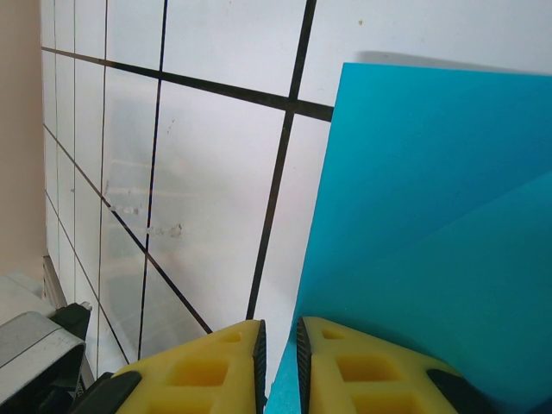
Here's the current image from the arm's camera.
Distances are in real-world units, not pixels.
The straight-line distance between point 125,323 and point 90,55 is two hundred ten millimetres.
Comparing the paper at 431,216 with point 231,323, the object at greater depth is point 231,323.
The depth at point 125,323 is two hundred forty-five millimetres.
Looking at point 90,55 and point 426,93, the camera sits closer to point 426,93.
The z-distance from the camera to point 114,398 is fifty-six millimetres.
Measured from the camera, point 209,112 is one hundred thirty-six millimetres away.
